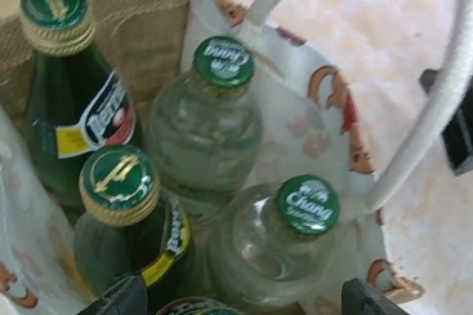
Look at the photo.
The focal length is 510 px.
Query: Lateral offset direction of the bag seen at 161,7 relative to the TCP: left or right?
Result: left
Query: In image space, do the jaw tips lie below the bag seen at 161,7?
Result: yes
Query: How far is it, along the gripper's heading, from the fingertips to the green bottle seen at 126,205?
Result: 3.5 centimetres
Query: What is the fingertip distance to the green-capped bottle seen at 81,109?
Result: 13.8 centimetres
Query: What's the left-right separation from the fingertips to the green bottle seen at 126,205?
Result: 4.1 centimetres to the left
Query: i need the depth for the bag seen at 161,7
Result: 26.5 centimetres
